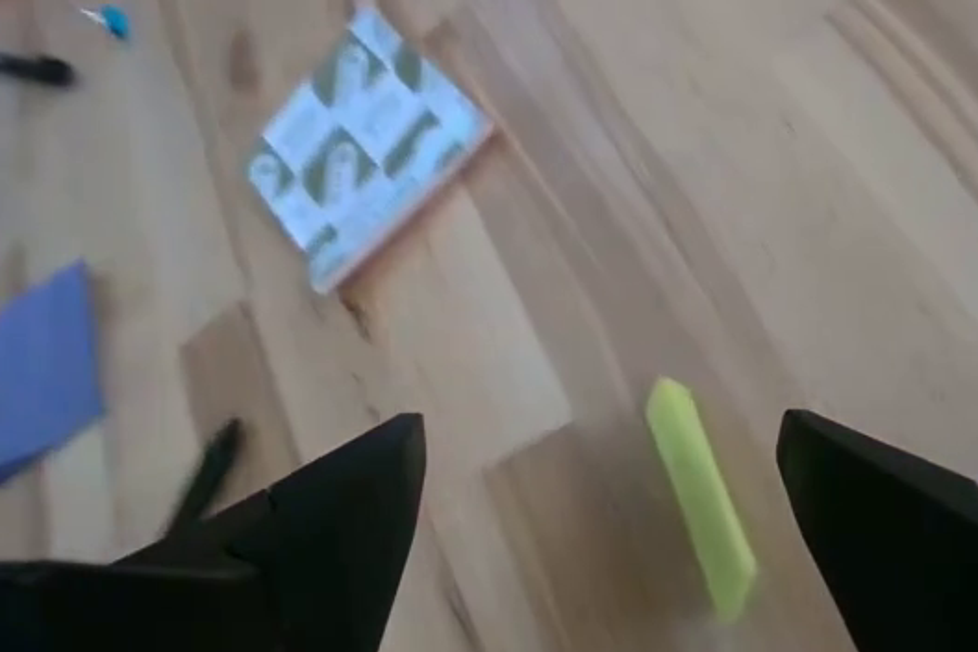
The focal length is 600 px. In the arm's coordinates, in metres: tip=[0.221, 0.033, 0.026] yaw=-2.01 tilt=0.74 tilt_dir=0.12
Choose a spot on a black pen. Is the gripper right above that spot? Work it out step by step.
Black pen: pixel (47, 71)
Going straight down, the gripper lands at: (673, 451)
Error right in the picture ≈ -0.312 m
Error up in the picture ≈ 0.197 m
Picture right, in the arm's axes = (cos(yaw), sin(yaw)) = (cos(-2.01), sin(-2.01)) = (-0.425, -0.905)
Picture up, in the arm's axes = (-sin(yaw), cos(yaw)) = (0.905, -0.425)
Move = error right × picture right + error up × picture up = -0.312 × (-0.425, -0.905) + 0.197 × (0.905, -0.425) = (0.311, 0.199) m
Goal = tip + move = (0.221, 0.033) + (0.311, 0.199) = (0.532, 0.232) m
Length of the move = √(0.311² + 0.199²) = 0.369 m
Lined up (within 0.02 m)? 0.369 ≥ 0.02, so no
